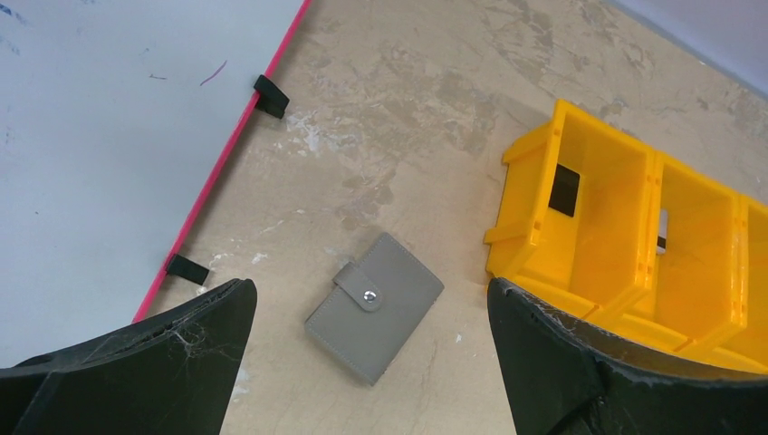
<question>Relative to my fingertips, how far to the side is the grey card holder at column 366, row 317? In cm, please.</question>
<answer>Estimate: 1.1 cm to the left.</answer>
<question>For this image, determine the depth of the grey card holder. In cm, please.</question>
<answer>The grey card holder sits about 31.5 cm away.</answer>
